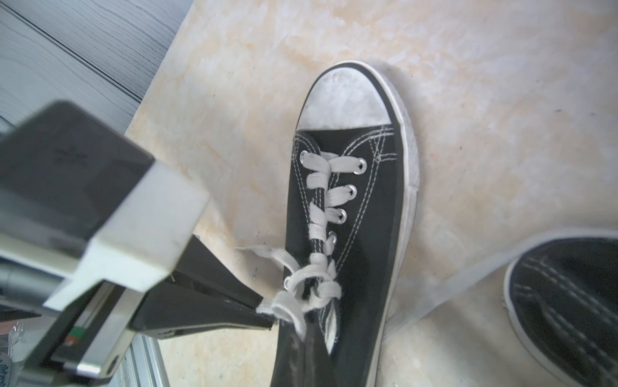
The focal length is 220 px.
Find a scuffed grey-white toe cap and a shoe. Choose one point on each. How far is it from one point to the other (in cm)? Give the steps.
Scuffed grey-white toe cap: pixel (344, 104), depth ≈ 13.9 cm
Shoe: pixel (352, 191), depth ≈ 13.4 cm
Difference in the image plane ≈ 5.3 cm
Depth difference = 13.9 - 13.4 = 0.5 cm
Total distance = √(difference in the image plane² + depth difference²) = √(5.3² + 0.5²) = 5.3 cm
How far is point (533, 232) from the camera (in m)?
0.113
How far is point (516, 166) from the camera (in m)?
0.121
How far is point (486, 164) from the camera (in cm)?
12.8
